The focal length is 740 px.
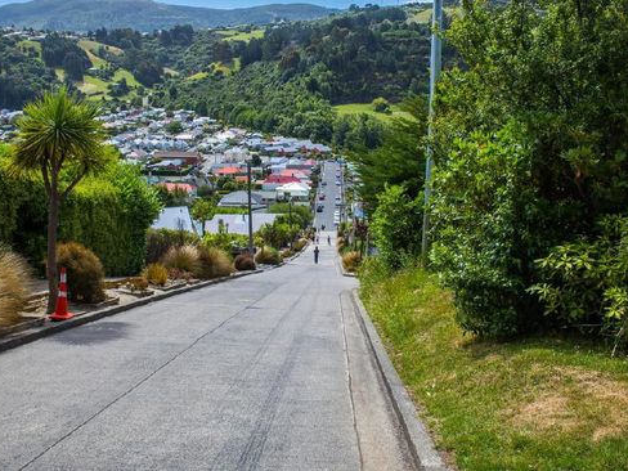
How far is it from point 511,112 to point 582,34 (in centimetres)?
123

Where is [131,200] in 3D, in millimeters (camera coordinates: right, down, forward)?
(-6496, -1262, 26391)

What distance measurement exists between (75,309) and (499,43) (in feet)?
29.8

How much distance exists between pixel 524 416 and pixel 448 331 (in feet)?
13.6

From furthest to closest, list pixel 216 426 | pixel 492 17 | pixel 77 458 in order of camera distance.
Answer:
pixel 492 17, pixel 216 426, pixel 77 458

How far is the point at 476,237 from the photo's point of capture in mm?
9078

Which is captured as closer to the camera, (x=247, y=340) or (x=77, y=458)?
(x=77, y=458)

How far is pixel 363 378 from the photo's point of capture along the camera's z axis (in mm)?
9548

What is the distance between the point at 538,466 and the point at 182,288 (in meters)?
18.1

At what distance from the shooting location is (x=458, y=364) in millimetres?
8414

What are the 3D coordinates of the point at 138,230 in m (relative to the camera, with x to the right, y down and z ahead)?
(-6.50, -0.17, 27.39)

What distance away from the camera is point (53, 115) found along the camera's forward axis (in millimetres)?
12412

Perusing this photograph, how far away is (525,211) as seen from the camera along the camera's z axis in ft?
27.6

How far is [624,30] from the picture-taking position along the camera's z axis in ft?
28.9

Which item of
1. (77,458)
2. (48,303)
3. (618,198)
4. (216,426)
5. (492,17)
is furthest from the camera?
(48,303)

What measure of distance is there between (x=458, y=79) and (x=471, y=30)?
816mm

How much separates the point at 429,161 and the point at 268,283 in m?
13.9

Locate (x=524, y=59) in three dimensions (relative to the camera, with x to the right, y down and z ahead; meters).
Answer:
(2.55, -2.13, 9.07)

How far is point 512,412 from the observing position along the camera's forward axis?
6348 millimetres

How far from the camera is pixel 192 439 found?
242 inches

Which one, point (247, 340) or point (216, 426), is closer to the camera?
point (216, 426)

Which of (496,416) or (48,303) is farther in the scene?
(48,303)

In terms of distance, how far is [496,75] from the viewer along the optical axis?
9.71 m
